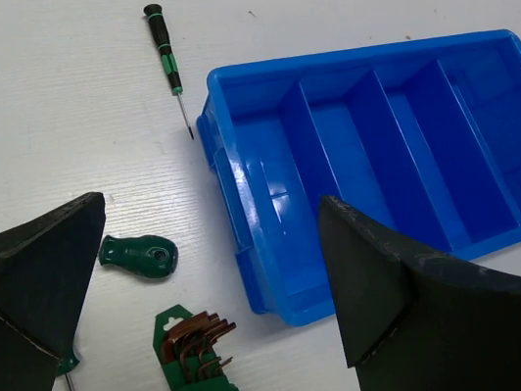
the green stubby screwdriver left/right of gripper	left
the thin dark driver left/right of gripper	left
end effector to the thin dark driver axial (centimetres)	23.6
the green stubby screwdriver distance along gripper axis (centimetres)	4.9
